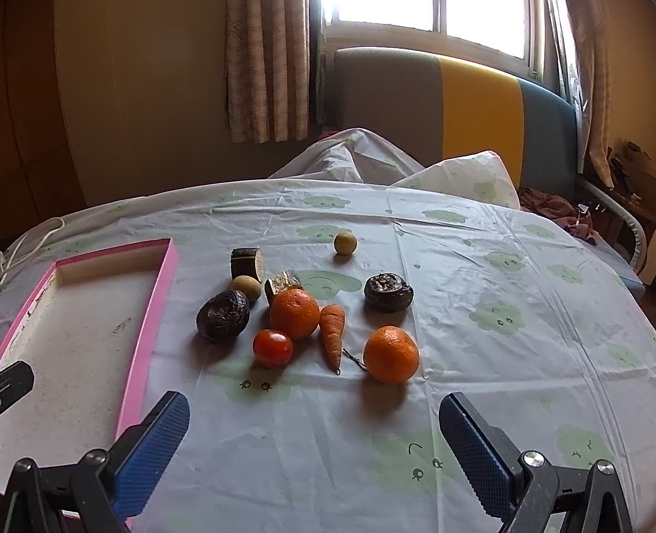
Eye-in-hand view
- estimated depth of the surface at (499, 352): 222 millimetres
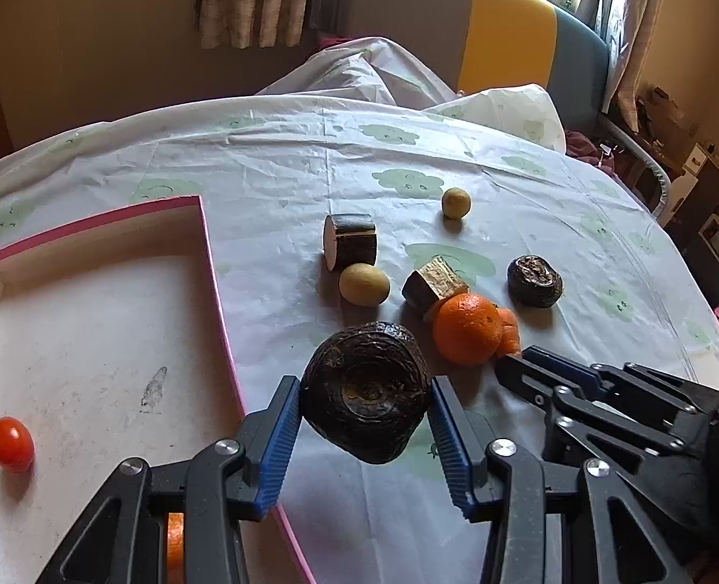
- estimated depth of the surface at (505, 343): 178 millimetres
